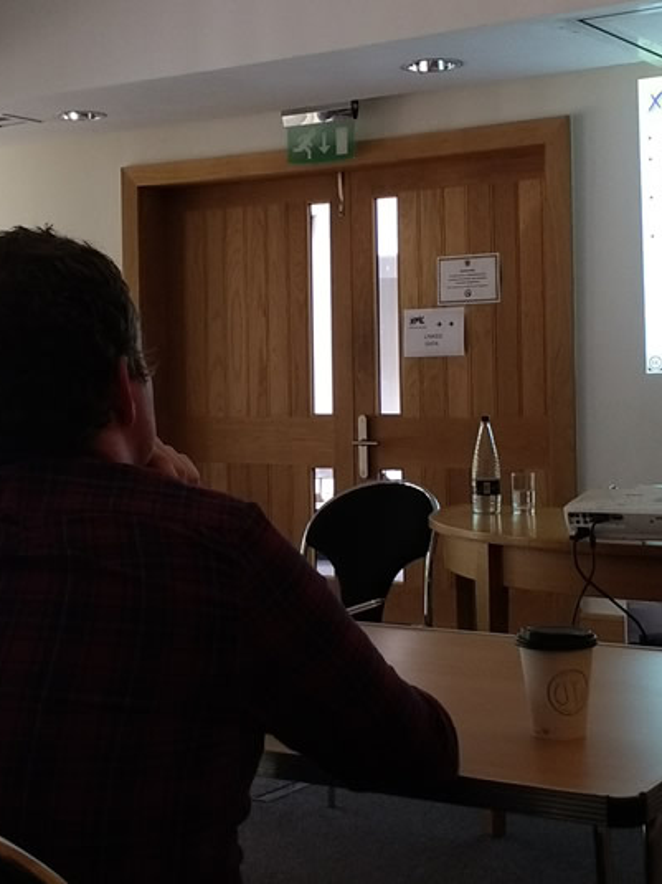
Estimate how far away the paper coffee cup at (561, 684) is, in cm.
145.4
